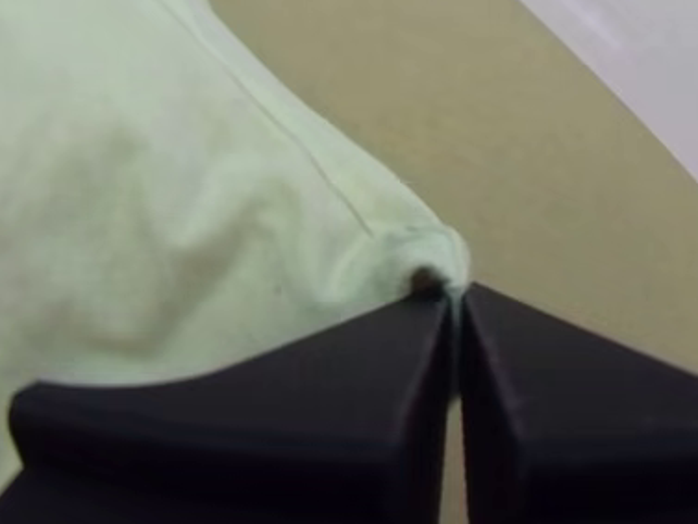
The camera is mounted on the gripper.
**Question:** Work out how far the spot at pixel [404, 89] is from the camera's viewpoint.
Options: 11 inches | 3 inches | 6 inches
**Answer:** 11 inches

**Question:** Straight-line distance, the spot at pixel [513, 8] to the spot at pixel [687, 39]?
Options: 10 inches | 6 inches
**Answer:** 6 inches

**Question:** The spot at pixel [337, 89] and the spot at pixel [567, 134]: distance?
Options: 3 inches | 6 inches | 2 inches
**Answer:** 6 inches

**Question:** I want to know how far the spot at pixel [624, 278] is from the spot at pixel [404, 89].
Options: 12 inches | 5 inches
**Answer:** 5 inches

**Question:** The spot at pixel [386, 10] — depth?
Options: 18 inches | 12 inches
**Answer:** 12 inches

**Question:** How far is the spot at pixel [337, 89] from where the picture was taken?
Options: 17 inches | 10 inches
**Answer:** 10 inches

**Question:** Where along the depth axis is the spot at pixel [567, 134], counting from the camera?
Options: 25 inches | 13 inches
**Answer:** 13 inches

